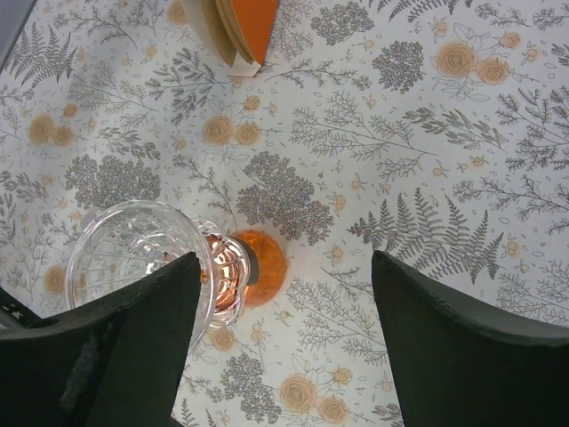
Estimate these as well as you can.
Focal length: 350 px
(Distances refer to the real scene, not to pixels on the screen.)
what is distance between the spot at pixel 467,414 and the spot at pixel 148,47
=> Looks like 0.539 metres.
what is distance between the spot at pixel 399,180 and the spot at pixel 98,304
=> Looks like 0.347 metres.
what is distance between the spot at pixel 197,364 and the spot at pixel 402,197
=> Looks like 0.309 metres.
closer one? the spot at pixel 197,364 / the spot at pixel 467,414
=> It's the spot at pixel 467,414.
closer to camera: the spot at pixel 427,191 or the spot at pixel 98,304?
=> The spot at pixel 98,304 is in front.
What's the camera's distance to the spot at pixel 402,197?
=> Close to 0.383 metres.
